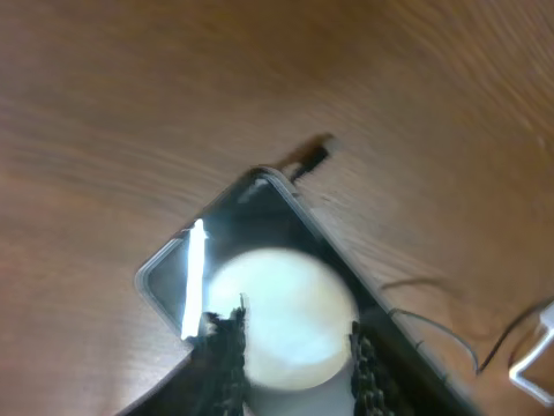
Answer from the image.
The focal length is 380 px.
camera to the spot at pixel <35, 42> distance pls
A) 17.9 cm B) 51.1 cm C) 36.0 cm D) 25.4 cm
A) 17.9 cm

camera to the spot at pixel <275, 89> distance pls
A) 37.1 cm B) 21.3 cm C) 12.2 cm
B) 21.3 cm

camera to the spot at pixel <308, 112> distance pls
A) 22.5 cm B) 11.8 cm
A) 22.5 cm

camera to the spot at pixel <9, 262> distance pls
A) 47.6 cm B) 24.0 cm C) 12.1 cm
B) 24.0 cm

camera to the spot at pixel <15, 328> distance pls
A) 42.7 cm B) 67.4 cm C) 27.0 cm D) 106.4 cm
C) 27.0 cm

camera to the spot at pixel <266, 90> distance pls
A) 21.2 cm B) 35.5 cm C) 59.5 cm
A) 21.2 cm

